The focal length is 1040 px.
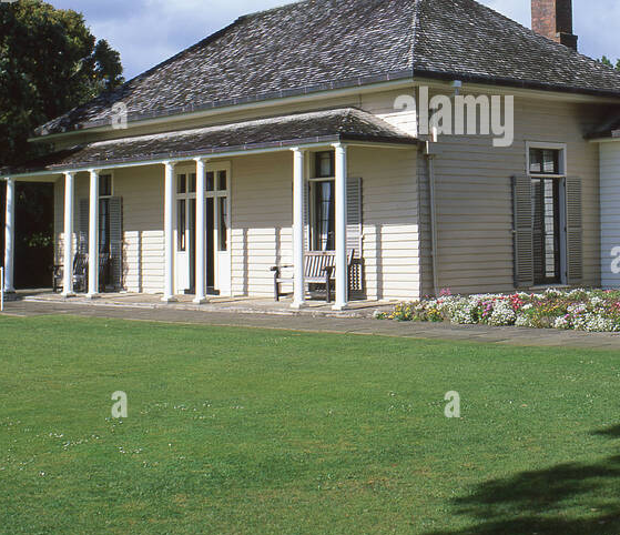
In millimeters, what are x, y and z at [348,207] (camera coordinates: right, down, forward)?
(739, -1138, 19596)

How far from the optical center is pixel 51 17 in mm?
41111

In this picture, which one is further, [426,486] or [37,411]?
[37,411]

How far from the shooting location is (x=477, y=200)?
1902 cm

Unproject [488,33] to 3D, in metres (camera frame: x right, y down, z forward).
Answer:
(3.71, -4.87, 21.19)

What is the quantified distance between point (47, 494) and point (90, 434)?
5.78 ft

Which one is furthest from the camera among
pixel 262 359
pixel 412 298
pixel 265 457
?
pixel 412 298

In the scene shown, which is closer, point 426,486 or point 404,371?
point 426,486

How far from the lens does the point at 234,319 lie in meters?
17.8

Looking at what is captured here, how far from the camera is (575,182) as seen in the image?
816 inches

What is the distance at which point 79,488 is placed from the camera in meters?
6.43

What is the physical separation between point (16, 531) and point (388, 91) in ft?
46.6

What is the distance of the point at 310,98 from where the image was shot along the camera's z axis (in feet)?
66.0

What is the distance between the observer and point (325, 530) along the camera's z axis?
17.7 ft

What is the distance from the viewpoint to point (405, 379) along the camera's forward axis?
1029 cm

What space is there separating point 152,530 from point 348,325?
34.6 feet

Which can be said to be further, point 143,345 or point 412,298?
point 412,298

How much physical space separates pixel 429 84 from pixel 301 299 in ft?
14.3

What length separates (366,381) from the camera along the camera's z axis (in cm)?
1025

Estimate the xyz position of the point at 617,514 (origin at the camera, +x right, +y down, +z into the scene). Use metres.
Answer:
(1.60, 1.29, 5.42)

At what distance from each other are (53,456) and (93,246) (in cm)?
1676

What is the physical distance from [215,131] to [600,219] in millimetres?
8257

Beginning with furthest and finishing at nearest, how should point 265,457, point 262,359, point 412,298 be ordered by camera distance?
point 412,298 → point 262,359 → point 265,457
